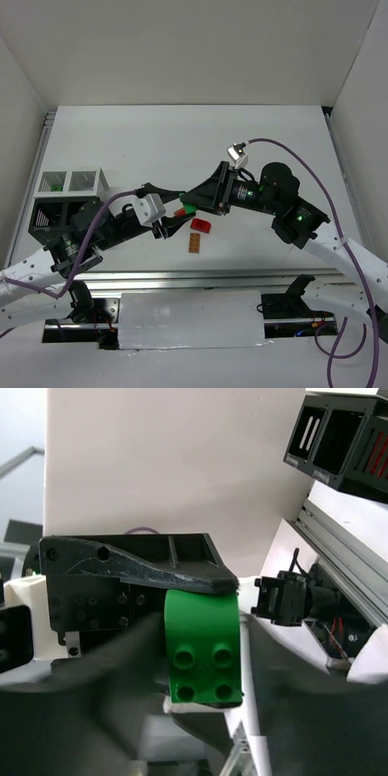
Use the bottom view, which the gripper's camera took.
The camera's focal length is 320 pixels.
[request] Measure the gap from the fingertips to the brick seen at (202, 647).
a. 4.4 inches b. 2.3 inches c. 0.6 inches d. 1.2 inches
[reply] c
